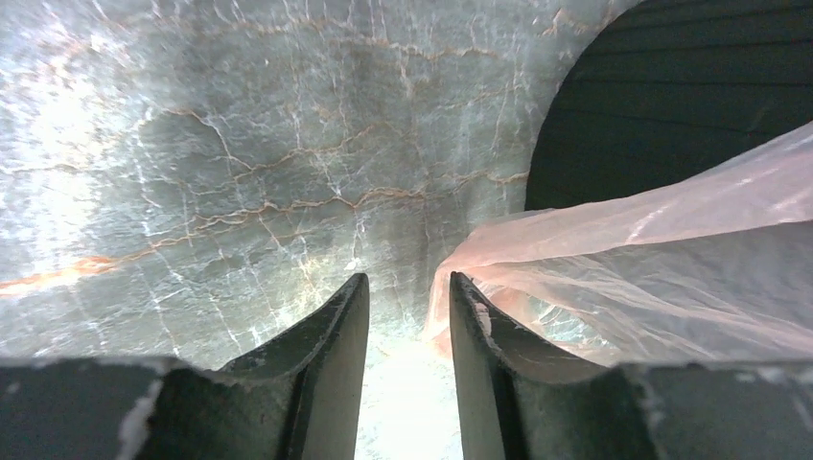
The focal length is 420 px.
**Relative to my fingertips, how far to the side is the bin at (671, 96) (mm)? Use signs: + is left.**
-97

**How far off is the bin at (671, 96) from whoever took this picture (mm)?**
150

